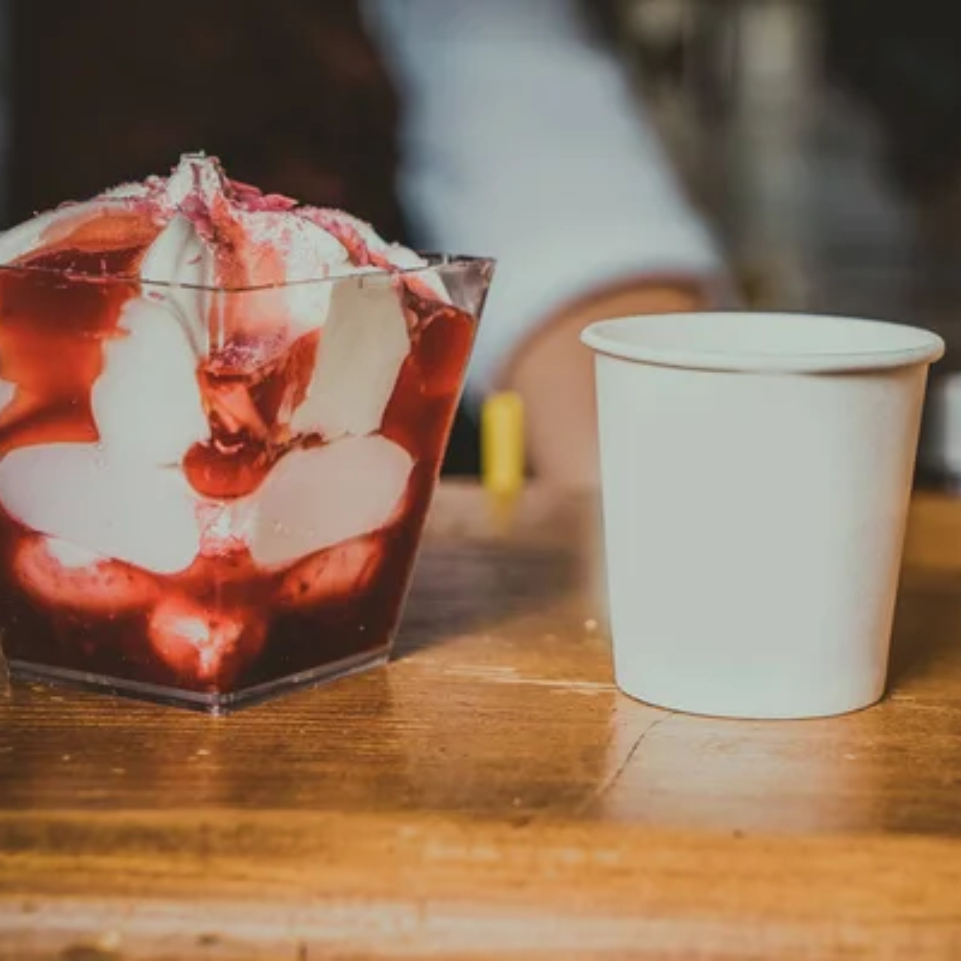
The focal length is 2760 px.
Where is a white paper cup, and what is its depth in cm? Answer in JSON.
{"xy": [757, 505], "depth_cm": 41.3}
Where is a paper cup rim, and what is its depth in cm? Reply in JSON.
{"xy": [762, 339], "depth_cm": 46.2}
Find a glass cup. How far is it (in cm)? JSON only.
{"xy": [188, 464], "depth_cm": 40.6}
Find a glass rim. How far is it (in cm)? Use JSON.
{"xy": [80, 277], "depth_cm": 40.1}
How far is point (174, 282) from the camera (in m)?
0.399
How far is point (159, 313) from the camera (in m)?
0.398
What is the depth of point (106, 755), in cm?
39.6
